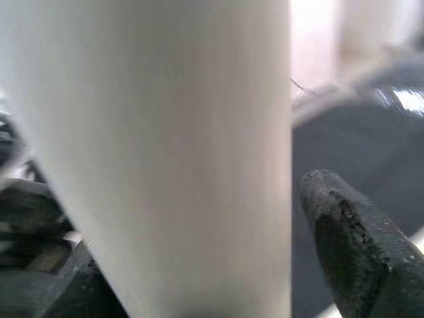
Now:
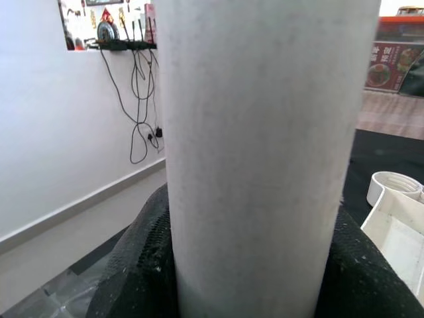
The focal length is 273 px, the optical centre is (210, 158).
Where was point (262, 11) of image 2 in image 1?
out of view
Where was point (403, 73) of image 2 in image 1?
out of view
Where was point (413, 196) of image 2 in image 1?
out of view
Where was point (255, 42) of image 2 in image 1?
out of view
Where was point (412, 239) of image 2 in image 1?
out of view
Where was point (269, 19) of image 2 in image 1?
out of view
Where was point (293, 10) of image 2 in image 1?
out of view
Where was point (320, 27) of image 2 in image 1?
out of view
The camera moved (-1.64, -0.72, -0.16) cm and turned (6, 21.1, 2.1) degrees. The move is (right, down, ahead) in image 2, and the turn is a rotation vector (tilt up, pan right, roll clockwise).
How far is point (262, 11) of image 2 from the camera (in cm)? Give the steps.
Same point in image 1: out of view, so can't triangulate
Depth ≈ 4.3 cm
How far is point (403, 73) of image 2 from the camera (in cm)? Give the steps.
Same point in image 1: out of view, so can't triangulate
Depth ≈ 99.7 cm
